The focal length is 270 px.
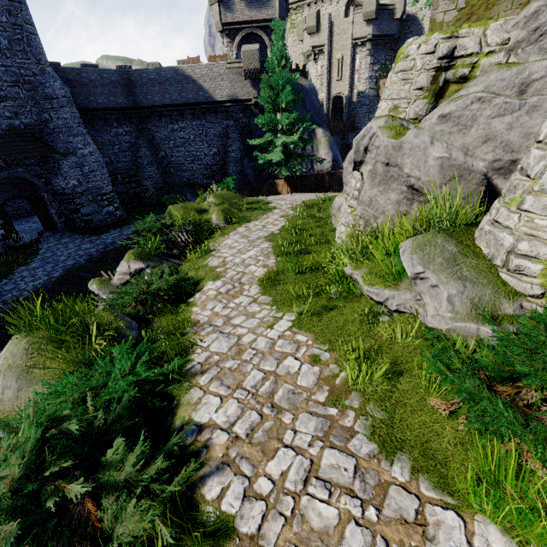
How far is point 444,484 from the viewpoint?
2.60m

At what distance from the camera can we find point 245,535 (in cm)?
238

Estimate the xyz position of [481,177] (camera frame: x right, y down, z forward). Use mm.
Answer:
(3730, -1723, 4902)

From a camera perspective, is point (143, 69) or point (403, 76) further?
point (143, 69)

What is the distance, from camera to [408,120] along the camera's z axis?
5.68 metres

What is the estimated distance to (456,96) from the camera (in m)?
5.39

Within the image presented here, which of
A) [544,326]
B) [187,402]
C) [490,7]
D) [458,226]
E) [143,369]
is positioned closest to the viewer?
[544,326]

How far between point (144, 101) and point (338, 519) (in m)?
28.9

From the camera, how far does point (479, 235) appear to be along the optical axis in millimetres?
4297

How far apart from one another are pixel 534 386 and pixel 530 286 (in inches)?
60.2

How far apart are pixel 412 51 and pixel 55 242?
2173 centimetres

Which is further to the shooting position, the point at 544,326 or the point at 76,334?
the point at 76,334

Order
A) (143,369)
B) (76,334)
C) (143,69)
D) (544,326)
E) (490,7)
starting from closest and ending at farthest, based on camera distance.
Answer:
1. (544,326)
2. (143,369)
3. (76,334)
4. (490,7)
5. (143,69)

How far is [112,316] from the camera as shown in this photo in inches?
227

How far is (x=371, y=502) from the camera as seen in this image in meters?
2.51

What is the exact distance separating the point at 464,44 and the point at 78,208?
23366mm

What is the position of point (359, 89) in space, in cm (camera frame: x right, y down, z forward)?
(1073, -2300, 3416)

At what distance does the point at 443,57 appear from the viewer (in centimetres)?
573

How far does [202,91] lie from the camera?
74.1ft

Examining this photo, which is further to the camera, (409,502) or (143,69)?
(143,69)

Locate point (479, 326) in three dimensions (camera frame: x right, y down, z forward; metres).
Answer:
(2.54, 0.65, 3.37)

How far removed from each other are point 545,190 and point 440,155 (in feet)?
5.61

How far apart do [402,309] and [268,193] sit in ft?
60.6
